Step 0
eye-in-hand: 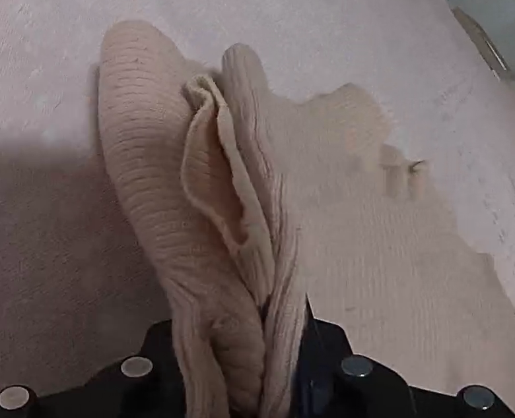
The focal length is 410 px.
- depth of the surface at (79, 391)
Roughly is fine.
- approx. 7 cm
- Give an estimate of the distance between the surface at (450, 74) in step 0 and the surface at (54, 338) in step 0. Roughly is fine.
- approx. 76 cm
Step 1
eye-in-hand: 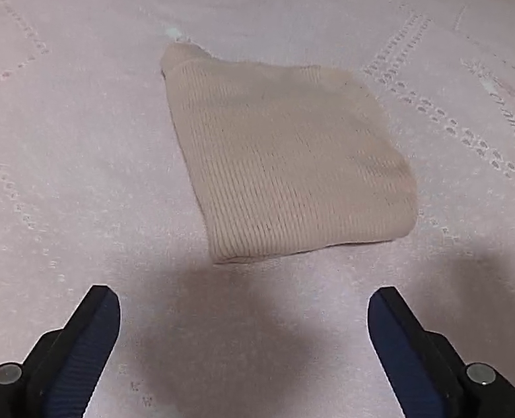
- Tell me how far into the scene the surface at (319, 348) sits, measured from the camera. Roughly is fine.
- approx. 30 cm
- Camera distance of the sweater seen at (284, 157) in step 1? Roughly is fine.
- approx. 42 cm
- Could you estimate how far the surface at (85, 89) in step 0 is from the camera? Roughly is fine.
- approx. 17 cm
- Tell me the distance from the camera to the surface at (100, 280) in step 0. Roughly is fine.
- approx. 14 cm
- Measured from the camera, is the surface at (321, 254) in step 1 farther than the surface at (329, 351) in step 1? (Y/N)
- Y
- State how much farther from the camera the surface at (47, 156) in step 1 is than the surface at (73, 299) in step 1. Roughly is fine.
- approx. 9 cm
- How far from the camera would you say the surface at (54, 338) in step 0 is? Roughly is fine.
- approx. 12 cm
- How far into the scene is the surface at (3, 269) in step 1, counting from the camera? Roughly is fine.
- approx. 30 cm
